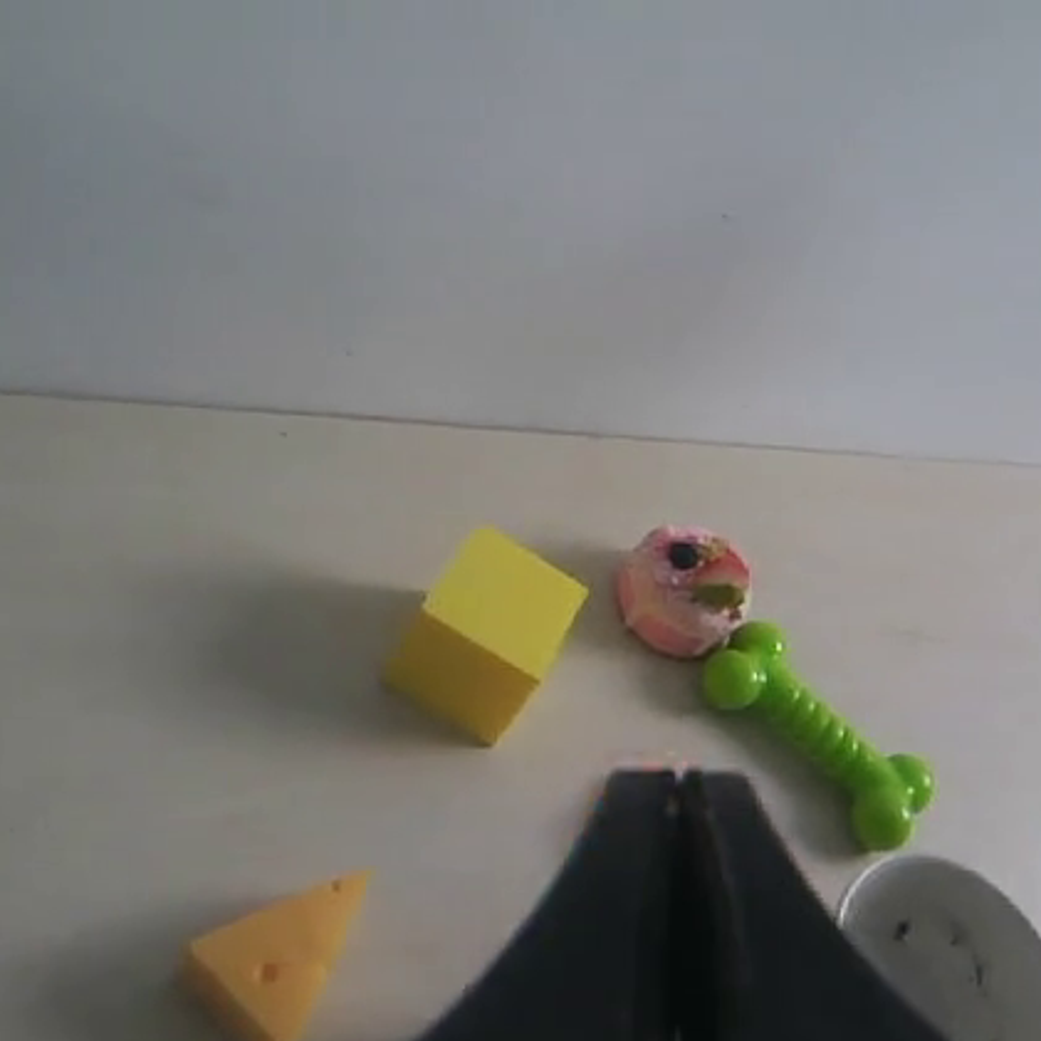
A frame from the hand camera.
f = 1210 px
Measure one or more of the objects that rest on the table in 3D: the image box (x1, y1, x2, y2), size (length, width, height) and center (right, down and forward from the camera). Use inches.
1. yellow cube: [383, 527, 588, 744], [2.4, 2.3, 2.4], [-0.7, 2.2, 21.9] in
2. pink donut toy: [616, 527, 749, 658], [2.6, 1.8, 2.1], [3.2, 1.6, 24.5] in
3. green bone toy: [702, 621, 935, 851], [5.1, 1.9, 1.2], [5.8, 4.4, 24.1] in

